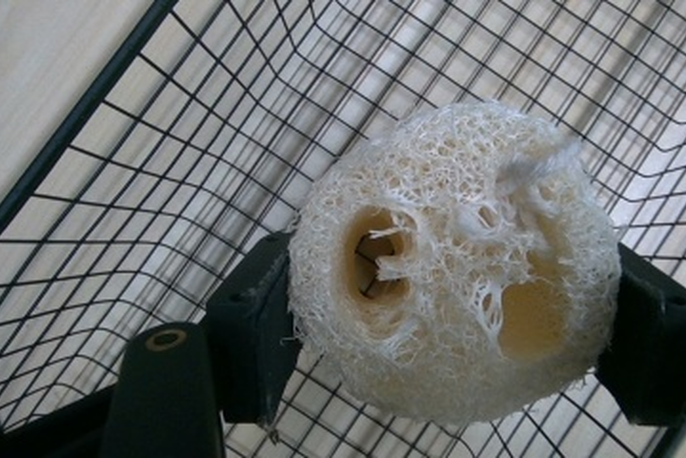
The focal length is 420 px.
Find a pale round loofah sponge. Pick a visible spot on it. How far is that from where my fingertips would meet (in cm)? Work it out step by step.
Where the fingertips would meet: pixel (433, 256), depth ≈ 11.4 cm
Pale round loofah sponge: pixel (456, 271), depth ≈ 7.4 cm
Ahead = object depth - fingertip depth = 7.4 - 11.4 = -4.0 cm
Right of the fingertips ≈ 0.1 cm
Down from the fingertips ≈ 0.0 cm
Straight-line distance = sqrt(ahead^2 + right^2 + down^2) = sqrt((-4.0)^2 + 0.1^2 + 0.0^2) = 4.0 cm
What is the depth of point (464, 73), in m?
0.169
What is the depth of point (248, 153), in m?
0.165
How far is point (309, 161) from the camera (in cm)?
16.6
